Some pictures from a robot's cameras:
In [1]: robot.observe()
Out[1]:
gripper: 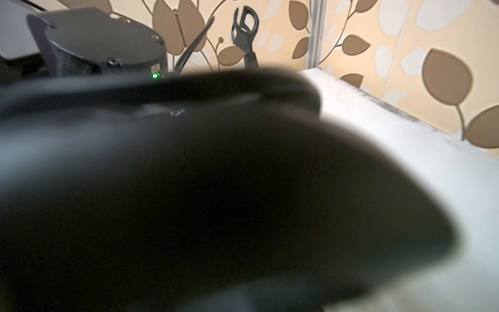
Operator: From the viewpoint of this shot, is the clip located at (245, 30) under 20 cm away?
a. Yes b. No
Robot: b
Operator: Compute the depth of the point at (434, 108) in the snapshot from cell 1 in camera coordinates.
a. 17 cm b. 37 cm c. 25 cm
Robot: b
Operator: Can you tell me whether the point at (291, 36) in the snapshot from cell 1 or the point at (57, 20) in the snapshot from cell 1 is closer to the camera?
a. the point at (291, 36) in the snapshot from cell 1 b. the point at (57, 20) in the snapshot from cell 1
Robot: b
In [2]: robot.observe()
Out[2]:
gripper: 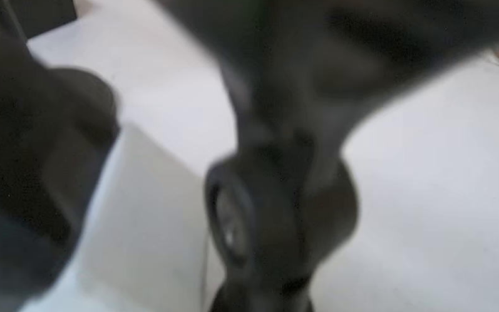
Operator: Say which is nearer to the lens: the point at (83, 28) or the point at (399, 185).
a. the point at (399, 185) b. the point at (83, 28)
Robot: a
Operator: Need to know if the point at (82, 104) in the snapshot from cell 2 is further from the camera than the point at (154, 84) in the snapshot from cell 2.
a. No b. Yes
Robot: a
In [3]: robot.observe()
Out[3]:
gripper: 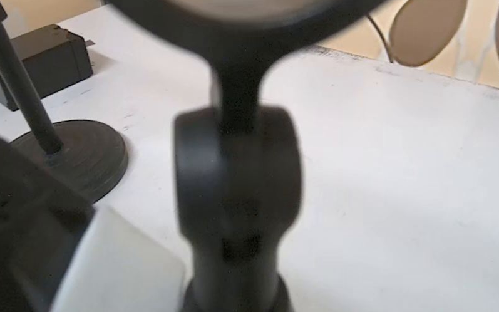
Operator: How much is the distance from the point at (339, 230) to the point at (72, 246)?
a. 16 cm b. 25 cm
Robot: b
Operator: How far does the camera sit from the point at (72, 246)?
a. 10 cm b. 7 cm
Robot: b
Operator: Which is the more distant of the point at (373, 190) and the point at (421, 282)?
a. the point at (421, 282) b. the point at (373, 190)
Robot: b
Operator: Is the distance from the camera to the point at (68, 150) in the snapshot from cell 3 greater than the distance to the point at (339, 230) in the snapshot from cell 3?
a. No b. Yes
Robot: b
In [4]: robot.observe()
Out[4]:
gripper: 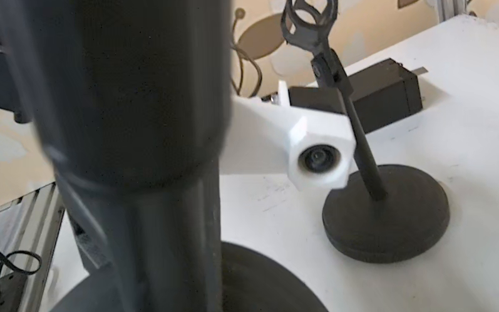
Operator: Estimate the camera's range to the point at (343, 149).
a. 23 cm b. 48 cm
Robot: a
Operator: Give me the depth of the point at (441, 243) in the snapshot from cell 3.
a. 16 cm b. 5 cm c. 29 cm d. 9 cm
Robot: c
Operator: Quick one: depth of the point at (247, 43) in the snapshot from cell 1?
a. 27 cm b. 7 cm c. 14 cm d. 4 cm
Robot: a
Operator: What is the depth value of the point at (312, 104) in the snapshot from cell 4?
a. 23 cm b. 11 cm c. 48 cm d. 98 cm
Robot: a
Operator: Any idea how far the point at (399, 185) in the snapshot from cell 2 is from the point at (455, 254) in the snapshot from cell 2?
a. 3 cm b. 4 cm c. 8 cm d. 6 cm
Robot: d
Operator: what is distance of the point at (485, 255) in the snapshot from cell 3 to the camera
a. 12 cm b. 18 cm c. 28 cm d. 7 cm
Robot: c
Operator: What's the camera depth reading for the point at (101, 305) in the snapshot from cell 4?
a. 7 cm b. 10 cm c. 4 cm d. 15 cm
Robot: d
